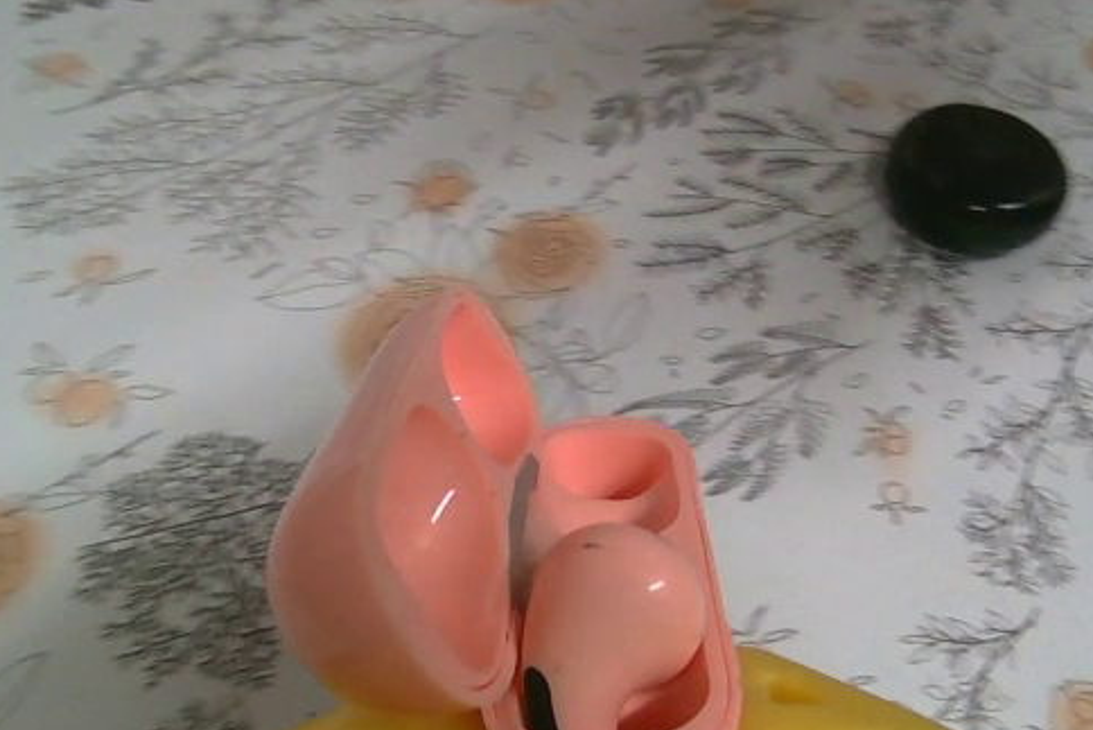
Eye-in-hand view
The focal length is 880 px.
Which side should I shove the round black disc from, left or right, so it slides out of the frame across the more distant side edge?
right
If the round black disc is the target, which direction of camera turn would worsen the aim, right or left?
left
